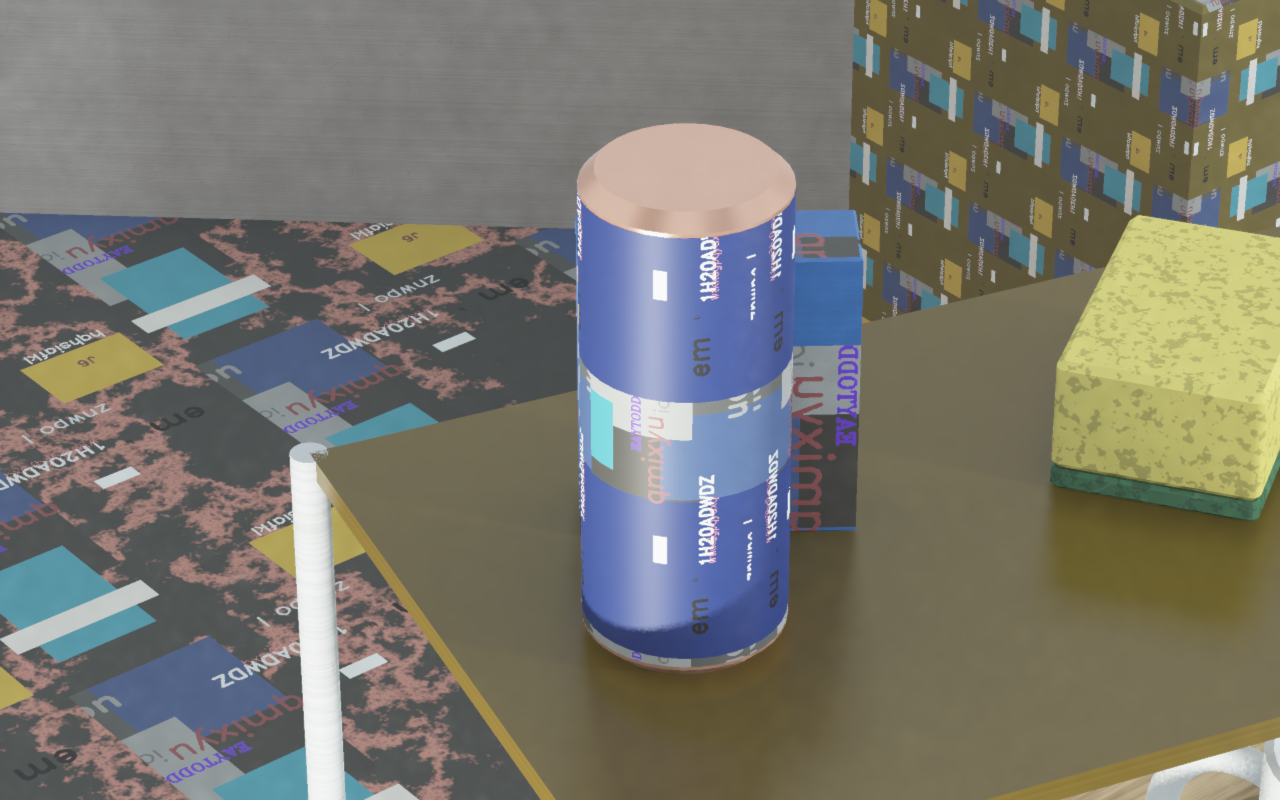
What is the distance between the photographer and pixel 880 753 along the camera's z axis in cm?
102.2

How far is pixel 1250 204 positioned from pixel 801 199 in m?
1.12

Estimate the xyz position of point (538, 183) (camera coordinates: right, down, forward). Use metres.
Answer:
(-0.098, -0.209, 3.997)

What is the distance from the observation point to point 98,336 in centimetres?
384.8

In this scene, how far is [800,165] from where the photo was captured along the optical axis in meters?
3.97

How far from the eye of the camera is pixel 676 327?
3.259 feet

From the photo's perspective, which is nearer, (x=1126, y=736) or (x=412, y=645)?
(x=1126, y=736)

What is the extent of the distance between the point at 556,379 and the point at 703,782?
2.77 metres

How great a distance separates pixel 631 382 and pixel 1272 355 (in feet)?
0.66

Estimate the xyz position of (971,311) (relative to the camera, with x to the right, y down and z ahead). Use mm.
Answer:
(97, -26, 1207)

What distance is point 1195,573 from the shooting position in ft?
3.58

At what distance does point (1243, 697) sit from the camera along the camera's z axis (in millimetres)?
1042

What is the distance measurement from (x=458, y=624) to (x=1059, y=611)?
156 millimetres

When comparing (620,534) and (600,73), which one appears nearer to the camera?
(620,534)

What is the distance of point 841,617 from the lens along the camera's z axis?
42.24 inches

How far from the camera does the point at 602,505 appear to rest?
1.03 meters

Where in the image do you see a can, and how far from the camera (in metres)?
(685, 395), 1.003 metres

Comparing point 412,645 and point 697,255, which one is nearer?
point 697,255
